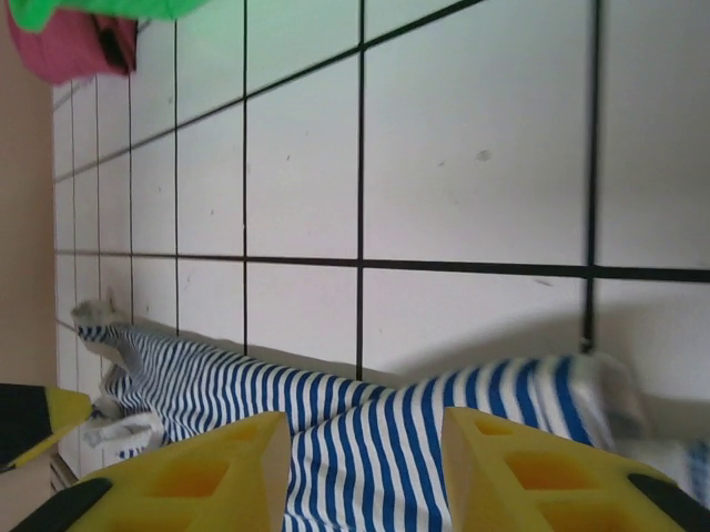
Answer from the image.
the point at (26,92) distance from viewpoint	0.629 metres
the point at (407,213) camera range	0.186 metres
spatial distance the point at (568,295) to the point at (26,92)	0.779 metres
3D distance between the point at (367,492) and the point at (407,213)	0.122 metres
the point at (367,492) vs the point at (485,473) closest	the point at (485,473)
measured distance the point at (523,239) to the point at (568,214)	0.017 metres
